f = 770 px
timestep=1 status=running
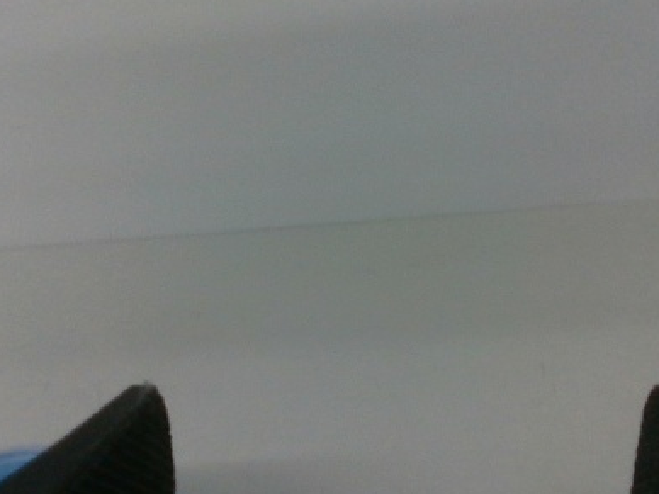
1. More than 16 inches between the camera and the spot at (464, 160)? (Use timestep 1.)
Yes.
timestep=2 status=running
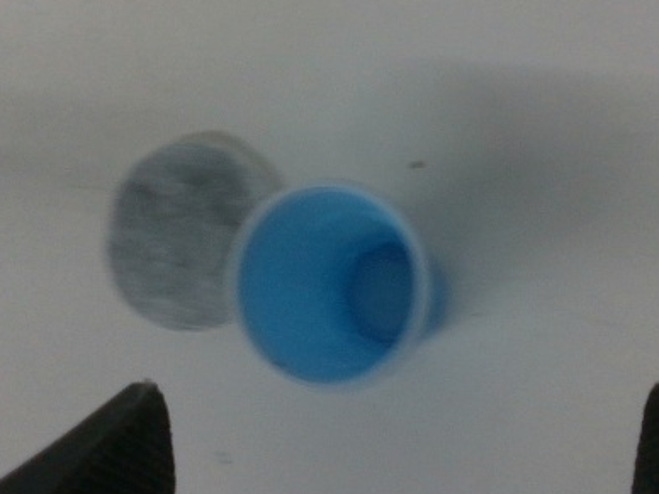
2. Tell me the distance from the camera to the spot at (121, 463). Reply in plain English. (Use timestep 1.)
Around 3.9 inches.
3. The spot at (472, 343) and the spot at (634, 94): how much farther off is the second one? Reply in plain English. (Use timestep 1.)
That's about 4.6 inches.
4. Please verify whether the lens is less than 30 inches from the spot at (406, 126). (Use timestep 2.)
Yes.
